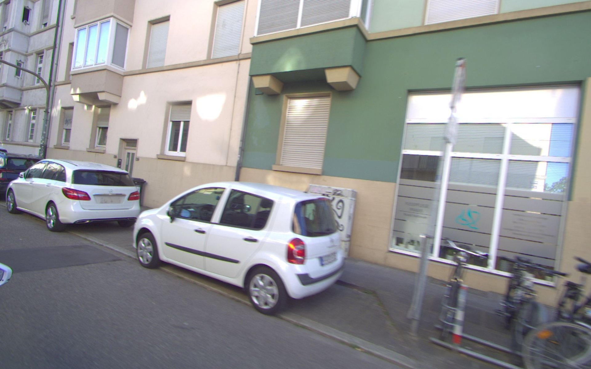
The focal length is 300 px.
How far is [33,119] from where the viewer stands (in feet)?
60.7

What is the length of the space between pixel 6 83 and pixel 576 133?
87.2 feet

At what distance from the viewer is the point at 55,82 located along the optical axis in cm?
1655

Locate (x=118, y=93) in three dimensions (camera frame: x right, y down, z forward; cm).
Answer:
(-763, -407, 1296)

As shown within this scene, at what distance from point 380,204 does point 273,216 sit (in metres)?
3.80

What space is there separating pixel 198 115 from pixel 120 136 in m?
4.78

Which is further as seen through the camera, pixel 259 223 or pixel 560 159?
pixel 560 159

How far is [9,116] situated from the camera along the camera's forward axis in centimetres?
2045

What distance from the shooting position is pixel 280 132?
868 cm

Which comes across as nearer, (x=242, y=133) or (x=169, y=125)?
(x=242, y=133)

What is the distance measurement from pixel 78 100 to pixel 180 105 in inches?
246

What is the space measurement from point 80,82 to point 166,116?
550 centimetres

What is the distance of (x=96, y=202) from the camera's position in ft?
22.4

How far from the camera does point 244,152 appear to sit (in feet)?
30.5

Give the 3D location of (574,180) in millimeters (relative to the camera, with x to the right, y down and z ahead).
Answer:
(4898, -202, 5359)

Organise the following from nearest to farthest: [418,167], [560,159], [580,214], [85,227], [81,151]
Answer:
[580,214], [560,159], [85,227], [418,167], [81,151]

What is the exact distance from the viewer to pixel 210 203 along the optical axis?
4.35m

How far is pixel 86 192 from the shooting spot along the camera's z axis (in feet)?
21.9

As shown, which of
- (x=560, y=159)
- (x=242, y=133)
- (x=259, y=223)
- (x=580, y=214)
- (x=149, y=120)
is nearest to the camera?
(x=259, y=223)

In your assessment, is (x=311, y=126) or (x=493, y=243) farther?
(x=311, y=126)

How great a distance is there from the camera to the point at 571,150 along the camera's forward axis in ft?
18.2

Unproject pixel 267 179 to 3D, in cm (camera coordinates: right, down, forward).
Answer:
(-85, -37, 875)

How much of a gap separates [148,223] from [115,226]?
391 cm
